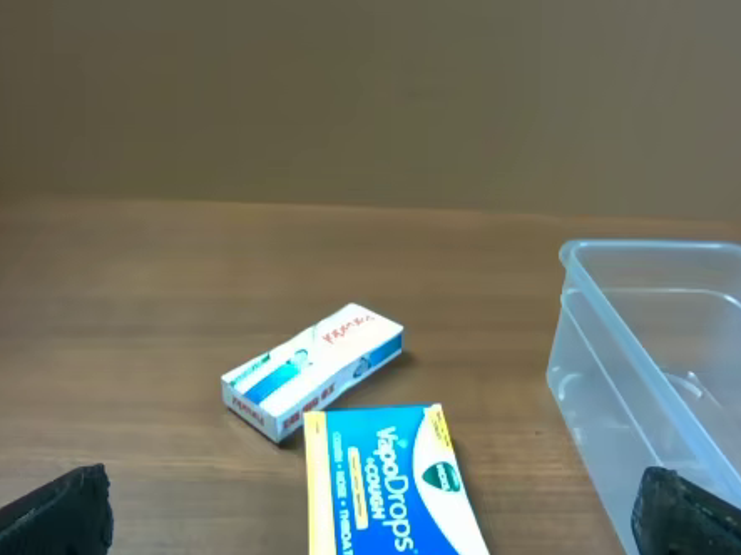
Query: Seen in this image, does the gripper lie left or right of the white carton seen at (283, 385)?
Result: right
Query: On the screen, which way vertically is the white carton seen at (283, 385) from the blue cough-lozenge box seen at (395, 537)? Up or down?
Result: up
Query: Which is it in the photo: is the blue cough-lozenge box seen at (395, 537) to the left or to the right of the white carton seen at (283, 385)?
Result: right
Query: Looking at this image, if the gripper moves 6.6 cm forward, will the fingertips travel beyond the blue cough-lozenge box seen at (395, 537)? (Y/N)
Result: N
